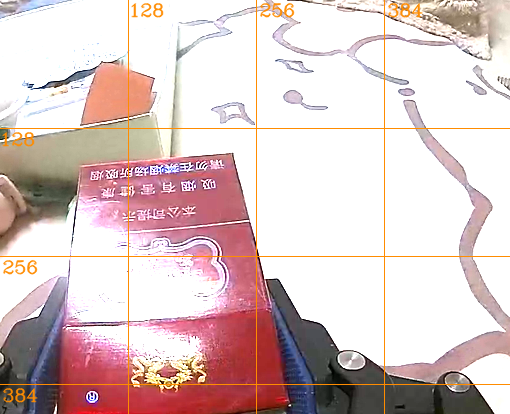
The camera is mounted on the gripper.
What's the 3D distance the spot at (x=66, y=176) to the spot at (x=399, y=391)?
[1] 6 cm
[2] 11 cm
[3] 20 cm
3
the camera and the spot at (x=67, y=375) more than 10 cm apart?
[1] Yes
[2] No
2
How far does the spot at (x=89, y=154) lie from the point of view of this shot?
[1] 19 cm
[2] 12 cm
1
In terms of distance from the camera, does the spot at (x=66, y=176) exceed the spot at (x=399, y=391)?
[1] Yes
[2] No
1
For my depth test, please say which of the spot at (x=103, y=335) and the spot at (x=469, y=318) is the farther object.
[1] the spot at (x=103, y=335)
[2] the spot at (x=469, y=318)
2
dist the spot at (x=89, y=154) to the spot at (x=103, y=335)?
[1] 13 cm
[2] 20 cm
1
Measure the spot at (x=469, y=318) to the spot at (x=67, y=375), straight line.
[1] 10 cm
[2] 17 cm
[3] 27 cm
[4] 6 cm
2
